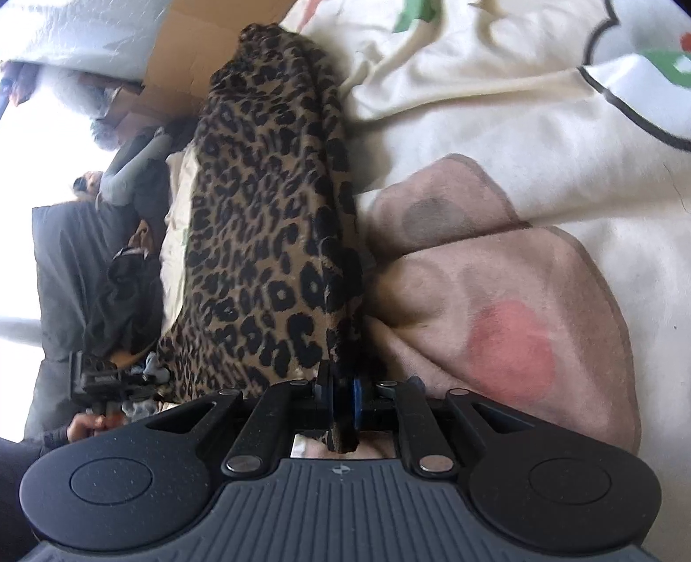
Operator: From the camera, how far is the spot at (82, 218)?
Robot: It's about 74.3 cm away.
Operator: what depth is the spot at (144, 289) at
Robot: I'd estimate 60.9 cm.
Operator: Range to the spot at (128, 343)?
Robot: Roughly 57.1 cm.
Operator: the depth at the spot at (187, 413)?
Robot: Its depth is about 7.0 cm.
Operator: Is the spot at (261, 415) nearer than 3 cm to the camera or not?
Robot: No.
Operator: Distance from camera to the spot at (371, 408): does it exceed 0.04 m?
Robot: Yes.
